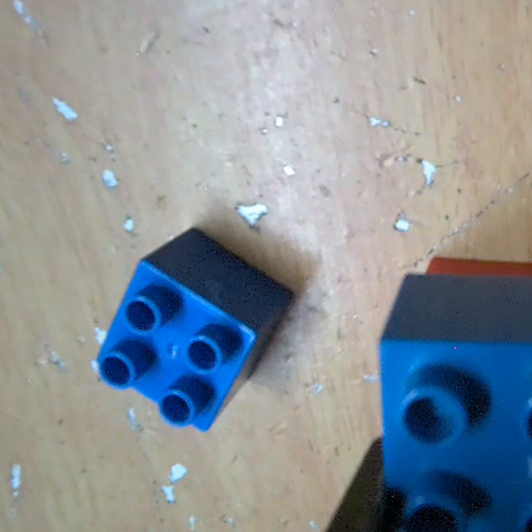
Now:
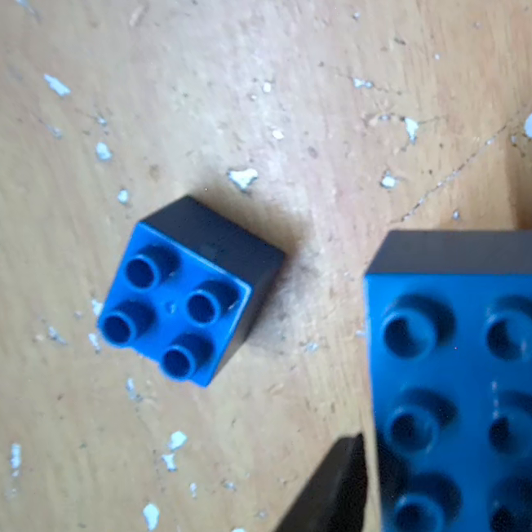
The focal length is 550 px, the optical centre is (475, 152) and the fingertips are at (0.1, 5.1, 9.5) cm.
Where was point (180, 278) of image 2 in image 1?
[182, 321]
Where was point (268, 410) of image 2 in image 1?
[270, 449]
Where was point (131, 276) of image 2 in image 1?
[132, 317]
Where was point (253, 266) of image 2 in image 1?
[258, 308]
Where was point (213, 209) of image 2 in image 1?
[220, 243]
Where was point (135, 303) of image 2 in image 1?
[136, 343]
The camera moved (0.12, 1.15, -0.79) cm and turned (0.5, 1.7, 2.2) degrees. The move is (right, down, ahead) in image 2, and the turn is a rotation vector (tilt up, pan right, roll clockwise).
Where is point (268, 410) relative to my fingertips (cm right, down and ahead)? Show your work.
In image 1: (270, 449)
Lens distortion: small
Without the rotation = (270, 449) rotated by (-0.5, -1.7, -2.2) degrees = (262, 467)
Parallax in y = 467 − 410 = 57 px
Pixels from centre = 467 − 152 = 315 px
Depth = (focal length × move down − pixels from centre × move ahead) / parallax = (550 × 1.15 − 315 × (-0.79)) / 57 = (632.5 − (-248.85)) / 57 = 881.35 / 57 = 15.5 cm
Right of the camera ≈ -5.9 cm
Down from the camera ≈ 6.8 cm
From the fingertips = (right, down, depth) − fingertips = (-5.9, 6.8, 15.5) − (0.1, 5.1, 9.5) = (-6.0, 1.7, 6.0) cm
Between the fingers? no
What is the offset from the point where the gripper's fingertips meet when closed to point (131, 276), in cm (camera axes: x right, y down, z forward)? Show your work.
In image 1: (132, 317)
Lens distortion: small
Without the rotation = (132, 317) rotated by (-0.5, -1.7, -2.2) degrees = (115, 339)
Parallax in y = 339 − 276 = 63 px
Pixels from centre = 339 − 152 = 187 px
Depth = (focal length × move down − pixels from centre × move ahead) / parallax = (550 × 1.15 − 187 × (-0.79)) / 63 = (632.5 − (-147.73)) / 63 = 780.23 / 63 = 12.4 cm
Right of the camera ≈ -7.8 cm
Down from the camera ≈ 2.6 cm
From the fingertips = (right, down, depth) − fingertips = (-7.8, 2.6, 12.4) − (0.1, 5.1, 9.5) = (-7.9, -2.5, 2.9) cm
Between the fingers? no
